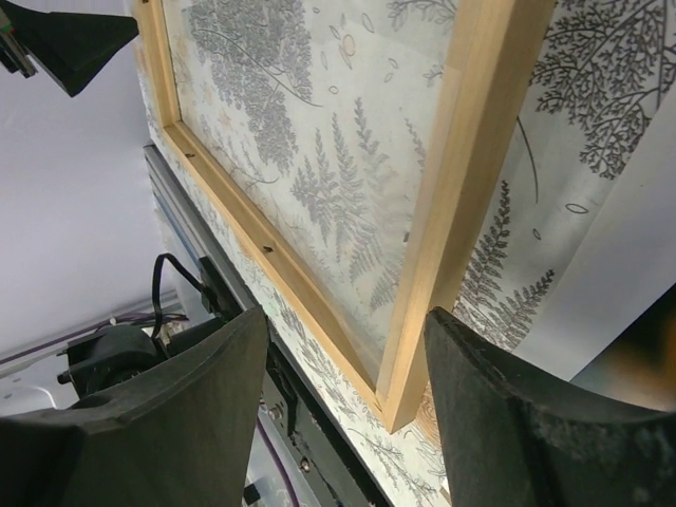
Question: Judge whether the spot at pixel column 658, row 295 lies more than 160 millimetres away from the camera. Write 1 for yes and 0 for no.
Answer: 0

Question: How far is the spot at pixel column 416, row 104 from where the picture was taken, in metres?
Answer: 0.149 metres

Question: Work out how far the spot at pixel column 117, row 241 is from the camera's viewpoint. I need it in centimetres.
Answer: 68.1 centimetres

